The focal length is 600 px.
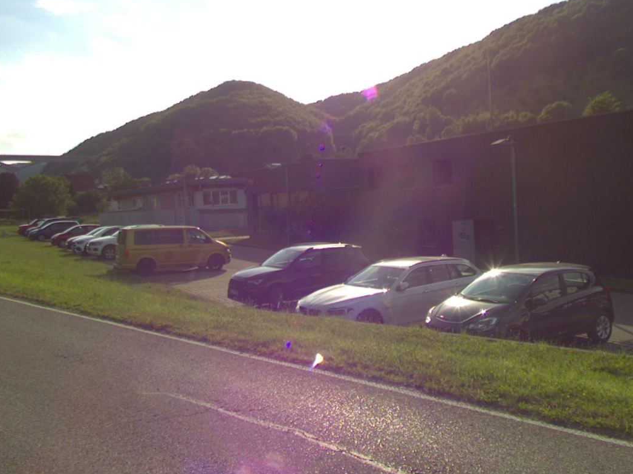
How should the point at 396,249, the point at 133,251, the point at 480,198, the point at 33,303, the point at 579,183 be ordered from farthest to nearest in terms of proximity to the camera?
1. the point at 396,249
2. the point at 480,198
3. the point at 133,251
4. the point at 579,183
5. the point at 33,303

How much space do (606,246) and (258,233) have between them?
90.2ft

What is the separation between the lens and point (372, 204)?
107 ft

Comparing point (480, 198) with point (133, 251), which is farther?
point (480, 198)

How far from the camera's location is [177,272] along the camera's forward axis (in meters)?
26.9

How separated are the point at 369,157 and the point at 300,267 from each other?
17191mm

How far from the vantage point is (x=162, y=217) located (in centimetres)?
7057

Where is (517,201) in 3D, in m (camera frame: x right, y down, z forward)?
(7.18, -1.25, 21.63)

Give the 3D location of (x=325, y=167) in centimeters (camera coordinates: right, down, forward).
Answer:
(54, -414, 3645)

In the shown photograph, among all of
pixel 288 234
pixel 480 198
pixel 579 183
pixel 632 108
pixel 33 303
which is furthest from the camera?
pixel 288 234

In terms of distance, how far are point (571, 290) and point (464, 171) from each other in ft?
52.8

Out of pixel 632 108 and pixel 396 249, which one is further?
pixel 396 249

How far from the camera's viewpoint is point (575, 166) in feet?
72.7

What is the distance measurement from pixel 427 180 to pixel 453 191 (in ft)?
6.03

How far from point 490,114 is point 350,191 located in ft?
39.8

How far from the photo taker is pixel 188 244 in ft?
82.3

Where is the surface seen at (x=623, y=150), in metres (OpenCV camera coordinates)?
(10.43, -2.88, 20.53)

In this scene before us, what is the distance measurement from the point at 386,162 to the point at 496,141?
7.21 m

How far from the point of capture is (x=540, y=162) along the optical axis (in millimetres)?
23364

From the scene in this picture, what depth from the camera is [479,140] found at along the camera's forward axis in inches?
1017

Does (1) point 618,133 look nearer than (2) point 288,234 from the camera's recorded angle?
Yes

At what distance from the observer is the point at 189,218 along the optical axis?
63.2 m

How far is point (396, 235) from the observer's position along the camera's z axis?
29.2m
